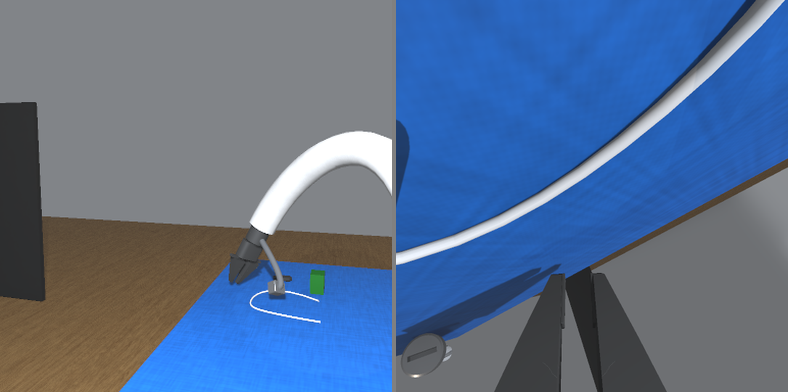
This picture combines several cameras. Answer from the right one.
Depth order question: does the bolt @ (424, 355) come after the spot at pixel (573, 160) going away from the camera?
Yes
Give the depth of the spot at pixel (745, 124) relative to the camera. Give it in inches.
About 3.1 inches
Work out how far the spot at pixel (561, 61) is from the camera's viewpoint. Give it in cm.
About 3.5 centimeters
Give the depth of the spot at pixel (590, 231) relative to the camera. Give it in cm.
About 11.3 centimeters
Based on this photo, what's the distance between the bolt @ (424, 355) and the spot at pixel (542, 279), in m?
About 0.129 meters
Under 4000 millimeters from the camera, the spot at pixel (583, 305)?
Yes
